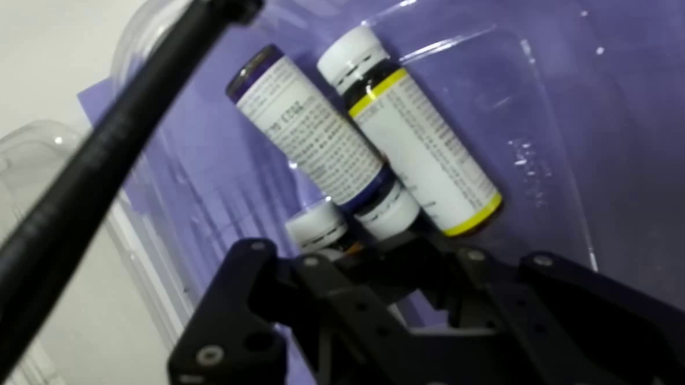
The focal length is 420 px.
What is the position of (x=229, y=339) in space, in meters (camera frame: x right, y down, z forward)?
(-0.024, 0.031, 0.090)

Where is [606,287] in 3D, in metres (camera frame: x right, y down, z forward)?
(0.070, 0.025, 0.113)

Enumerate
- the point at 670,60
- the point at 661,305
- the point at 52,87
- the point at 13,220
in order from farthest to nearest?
1. the point at 13,220
2. the point at 52,87
3. the point at 670,60
4. the point at 661,305

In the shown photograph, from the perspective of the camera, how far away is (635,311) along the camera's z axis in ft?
0.336

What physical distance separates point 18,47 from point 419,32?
0.176 meters

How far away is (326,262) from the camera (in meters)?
0.121

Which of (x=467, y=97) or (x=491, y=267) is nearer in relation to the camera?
(x=491, y=267)

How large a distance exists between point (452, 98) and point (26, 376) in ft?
0.893

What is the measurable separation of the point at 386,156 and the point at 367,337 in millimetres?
76

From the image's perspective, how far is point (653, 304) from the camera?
0.107 metres

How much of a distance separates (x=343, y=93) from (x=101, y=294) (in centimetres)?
16.3

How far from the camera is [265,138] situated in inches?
6.85

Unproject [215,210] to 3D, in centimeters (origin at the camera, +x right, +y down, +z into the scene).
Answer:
(-5.7, 0.8, 18.8)

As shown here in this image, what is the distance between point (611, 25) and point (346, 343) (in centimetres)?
13.8

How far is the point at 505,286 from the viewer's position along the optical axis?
0.105 m

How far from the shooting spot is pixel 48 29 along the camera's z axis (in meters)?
0.182

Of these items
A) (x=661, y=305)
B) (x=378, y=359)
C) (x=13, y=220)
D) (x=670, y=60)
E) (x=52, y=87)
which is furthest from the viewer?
(x=13, y=220)

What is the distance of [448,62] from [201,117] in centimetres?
10.2

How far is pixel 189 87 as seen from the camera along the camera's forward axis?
0.575 ft

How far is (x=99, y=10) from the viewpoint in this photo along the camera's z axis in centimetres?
17.6

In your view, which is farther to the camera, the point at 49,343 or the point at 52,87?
the point at 49,343

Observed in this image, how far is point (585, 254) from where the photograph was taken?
166 mm

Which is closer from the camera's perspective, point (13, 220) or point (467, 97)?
point (467, 97)
